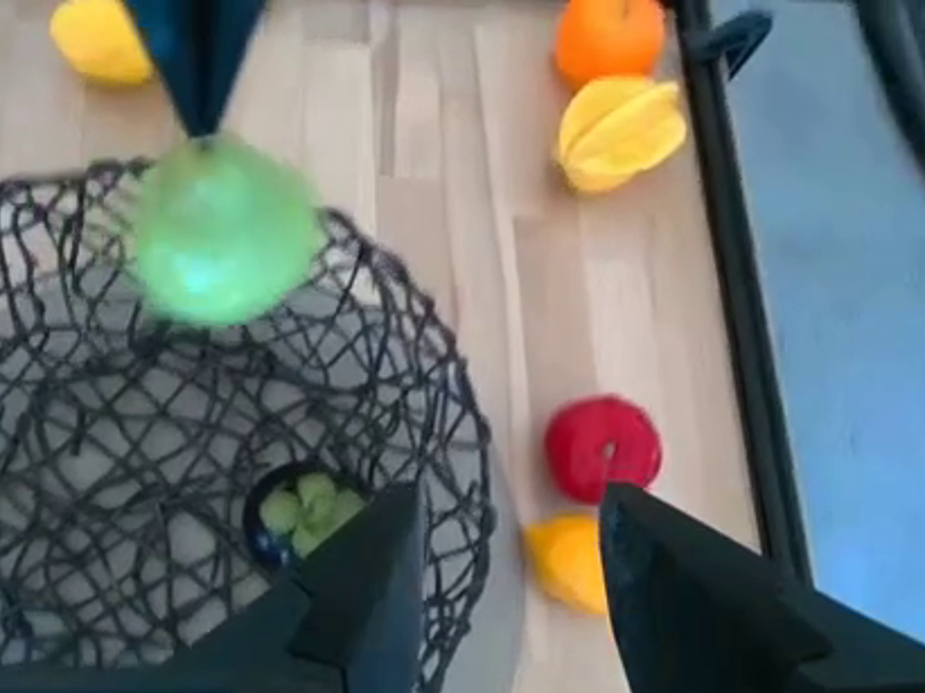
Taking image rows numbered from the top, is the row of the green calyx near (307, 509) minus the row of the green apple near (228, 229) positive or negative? positive
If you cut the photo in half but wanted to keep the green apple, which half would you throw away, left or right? right
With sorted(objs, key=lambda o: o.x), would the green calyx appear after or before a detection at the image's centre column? before
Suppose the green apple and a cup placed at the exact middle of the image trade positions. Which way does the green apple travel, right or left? right
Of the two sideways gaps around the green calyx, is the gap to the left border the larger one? no
